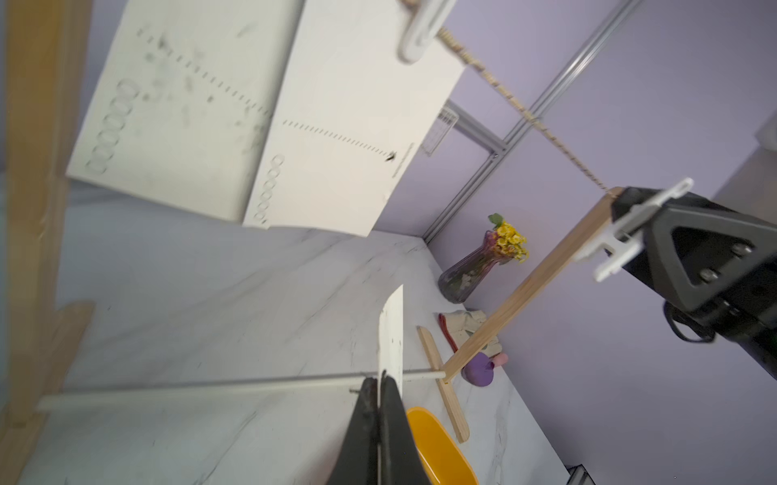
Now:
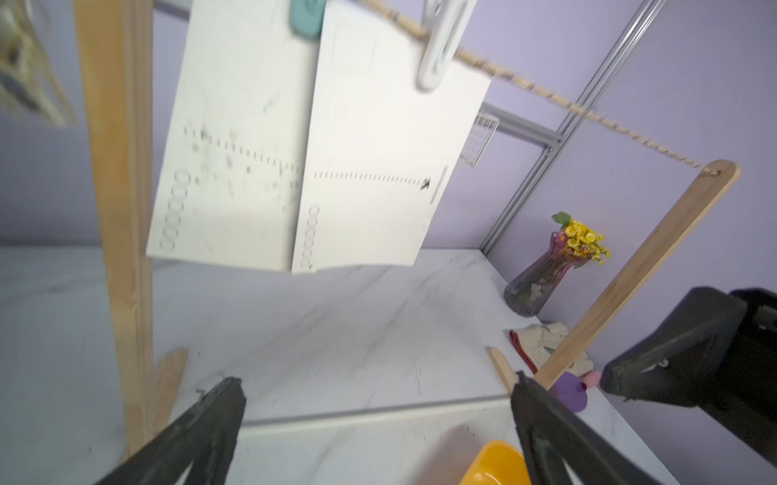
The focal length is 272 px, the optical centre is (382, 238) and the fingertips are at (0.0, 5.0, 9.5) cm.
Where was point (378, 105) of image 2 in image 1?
[359, 63]
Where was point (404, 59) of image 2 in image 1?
[391, 22]
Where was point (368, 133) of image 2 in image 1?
[345, 90]
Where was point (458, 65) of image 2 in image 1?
[439, 45]
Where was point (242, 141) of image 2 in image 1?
[208, 64]
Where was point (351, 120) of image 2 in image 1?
[330, 72]
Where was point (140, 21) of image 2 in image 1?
out of view
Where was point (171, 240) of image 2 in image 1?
[103, 162]
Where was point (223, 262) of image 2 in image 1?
[164, 200]
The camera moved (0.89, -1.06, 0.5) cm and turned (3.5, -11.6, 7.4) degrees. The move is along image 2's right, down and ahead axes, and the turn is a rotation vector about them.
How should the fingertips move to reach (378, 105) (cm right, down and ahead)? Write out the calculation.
Same point in image 1: (359, 63)
Lens distortion: small, but non-square pixels can throw off triangulation
Depth ≈ 14.3 cm
Right of the camera ≈ -0.2 cm
Down from the camera ≈ -6.6 cm
Offset = (right, down, depth) - fingertips = (-0.2, -6.6, 14.3) - (0.0, 5.0, 9.5) = (-0.2, -11.6, 4.8) cm
Between the fingers? no
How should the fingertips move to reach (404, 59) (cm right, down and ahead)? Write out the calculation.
Same point in image 1: (391, 22)
Lens distortion: small, but non-square pixels can throw off triangulation
Depth ≈ 13.4 cm
Right of the camera ≈ 1.1 cm
Down from the camera ≈ -8.3 cm
Offset = (right, down, depth) - fingertips = (1.1, -8.3, 13.4) - (0.0, 5.0, 9.5) = (1.1, -13.3, 3.9) cm
Between the fingers? no
